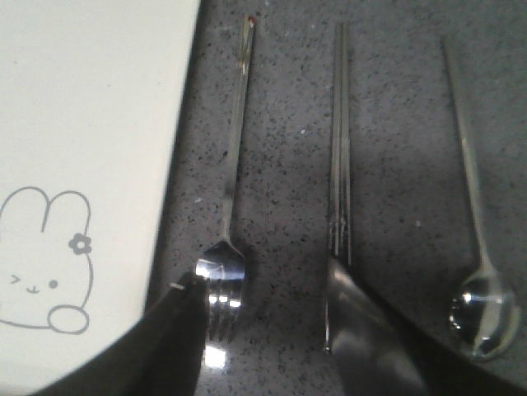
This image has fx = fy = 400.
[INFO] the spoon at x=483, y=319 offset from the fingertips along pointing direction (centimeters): 8.0
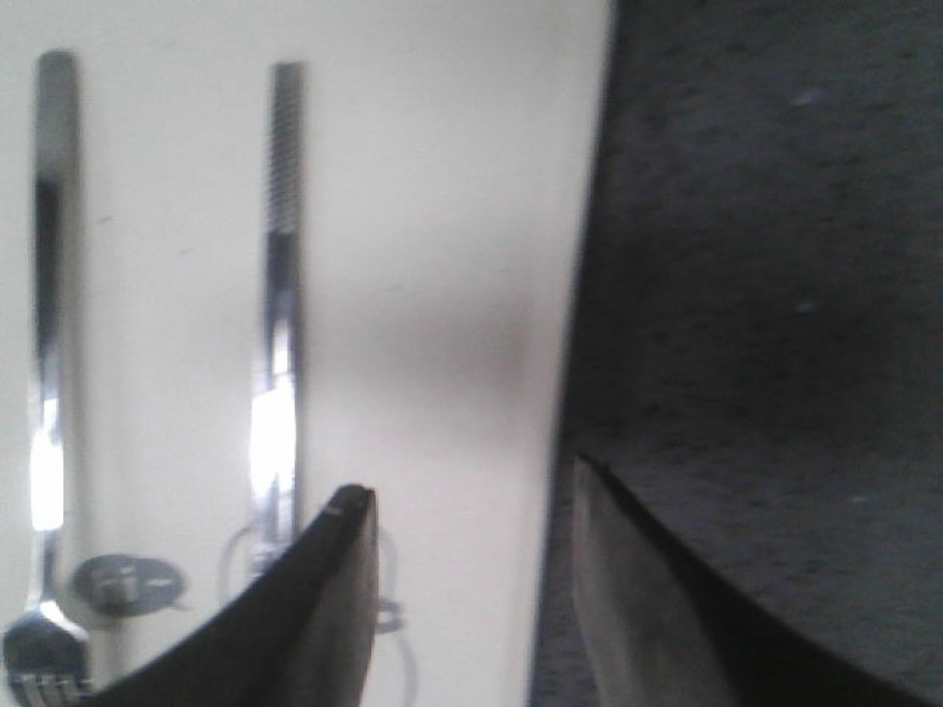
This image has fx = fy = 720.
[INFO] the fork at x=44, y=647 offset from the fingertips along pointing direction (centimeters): 5.0
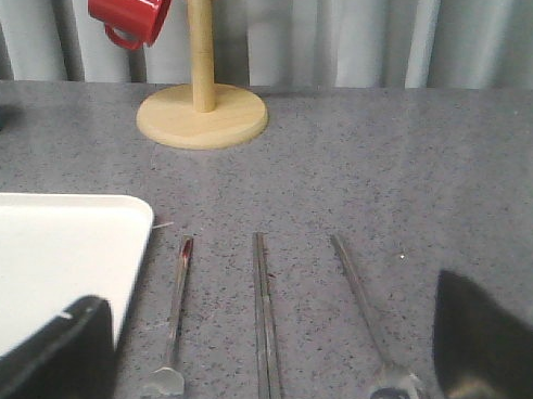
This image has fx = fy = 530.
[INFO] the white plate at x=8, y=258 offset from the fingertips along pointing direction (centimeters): 26.7
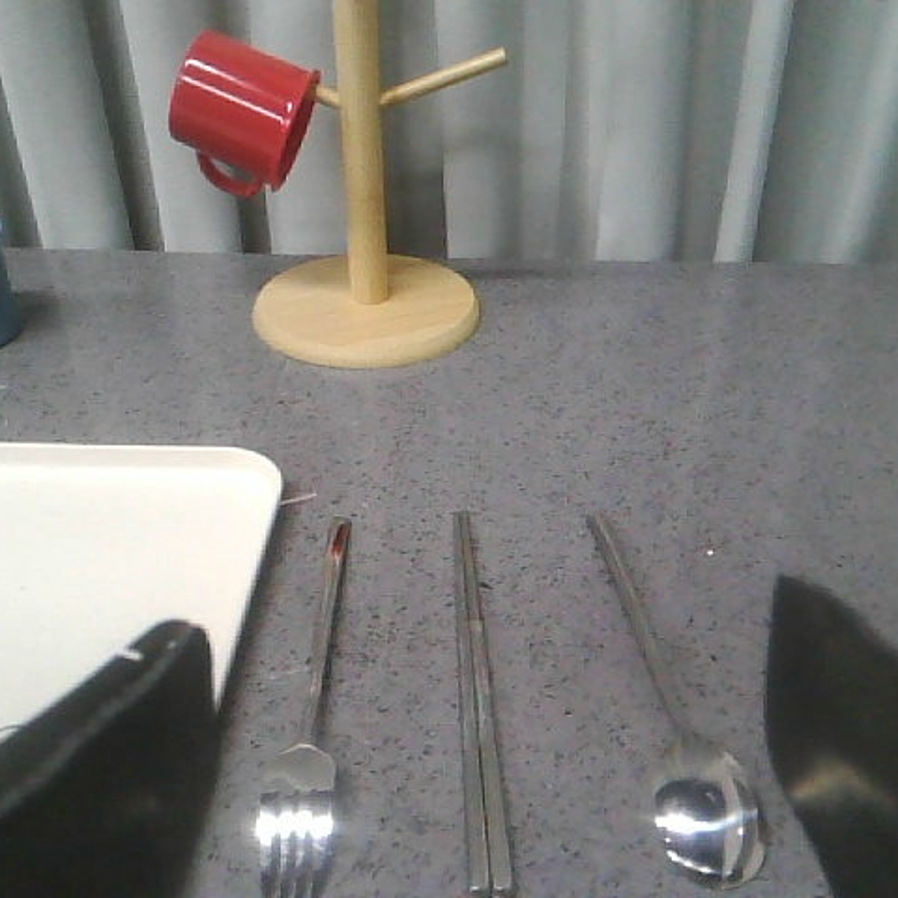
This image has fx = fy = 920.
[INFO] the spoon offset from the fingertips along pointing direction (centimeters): 15.6
